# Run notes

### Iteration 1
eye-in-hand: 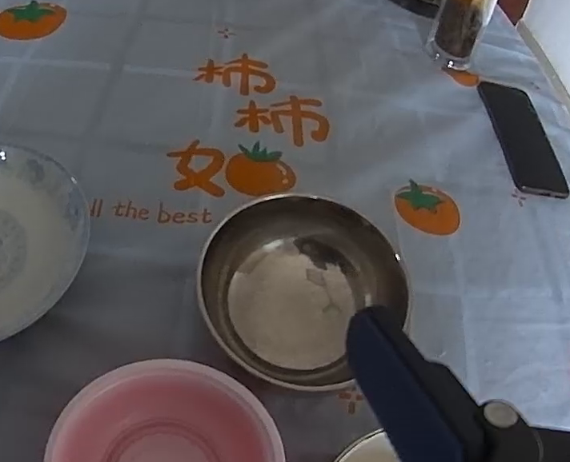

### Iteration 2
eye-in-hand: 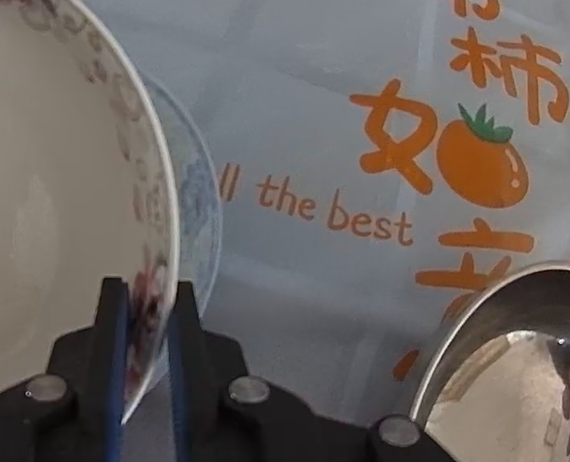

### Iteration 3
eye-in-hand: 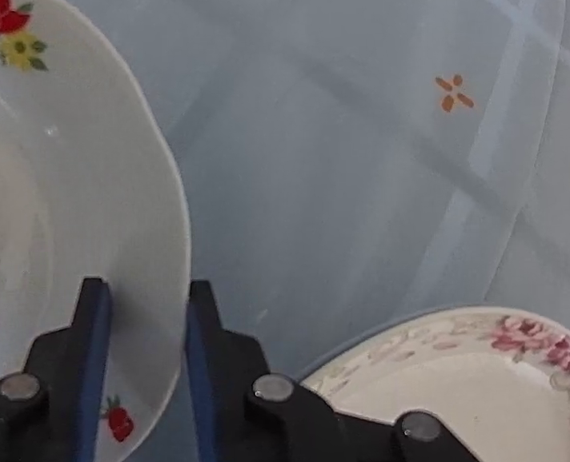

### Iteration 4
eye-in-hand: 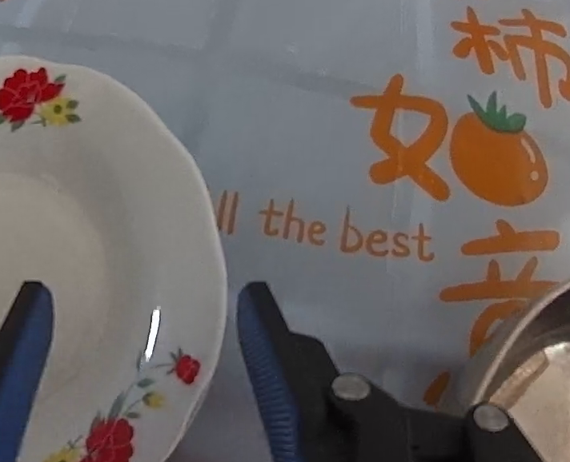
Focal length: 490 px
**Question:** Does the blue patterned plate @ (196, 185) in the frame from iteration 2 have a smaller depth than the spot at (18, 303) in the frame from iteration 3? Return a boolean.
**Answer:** false

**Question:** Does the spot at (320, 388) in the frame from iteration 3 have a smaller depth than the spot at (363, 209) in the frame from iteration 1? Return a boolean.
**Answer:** true

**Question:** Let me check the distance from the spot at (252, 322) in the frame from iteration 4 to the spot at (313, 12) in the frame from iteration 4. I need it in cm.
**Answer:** 17.9

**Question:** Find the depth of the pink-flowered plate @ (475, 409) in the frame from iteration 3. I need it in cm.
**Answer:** 16.7

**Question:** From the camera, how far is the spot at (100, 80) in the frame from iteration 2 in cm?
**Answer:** 11.7

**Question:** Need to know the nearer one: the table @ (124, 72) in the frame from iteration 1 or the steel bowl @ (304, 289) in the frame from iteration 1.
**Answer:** steel bowl

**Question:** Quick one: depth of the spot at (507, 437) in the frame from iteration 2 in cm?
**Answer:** 18.6

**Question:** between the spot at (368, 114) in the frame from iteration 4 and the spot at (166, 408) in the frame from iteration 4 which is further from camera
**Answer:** spot at (368, 114) in the frame from iteration 4

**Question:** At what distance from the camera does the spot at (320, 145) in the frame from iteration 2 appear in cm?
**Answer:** 23.0

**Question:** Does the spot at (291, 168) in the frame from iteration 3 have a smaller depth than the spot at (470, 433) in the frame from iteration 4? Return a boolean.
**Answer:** false

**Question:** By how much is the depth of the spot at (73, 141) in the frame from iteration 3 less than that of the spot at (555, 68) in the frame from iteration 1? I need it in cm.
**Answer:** 203.4

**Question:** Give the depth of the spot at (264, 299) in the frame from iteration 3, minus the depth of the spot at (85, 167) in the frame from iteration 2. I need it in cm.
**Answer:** 3.9

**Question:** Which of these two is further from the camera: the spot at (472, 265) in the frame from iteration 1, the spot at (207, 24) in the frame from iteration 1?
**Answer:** spot at (207, 24) in the frame from iteration 1

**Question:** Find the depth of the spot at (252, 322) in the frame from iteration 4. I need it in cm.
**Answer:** 11.1

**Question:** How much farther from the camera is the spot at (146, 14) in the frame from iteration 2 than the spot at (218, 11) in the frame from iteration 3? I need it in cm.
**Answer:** 5.3

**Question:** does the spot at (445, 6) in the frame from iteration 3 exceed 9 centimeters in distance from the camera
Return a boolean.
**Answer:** true

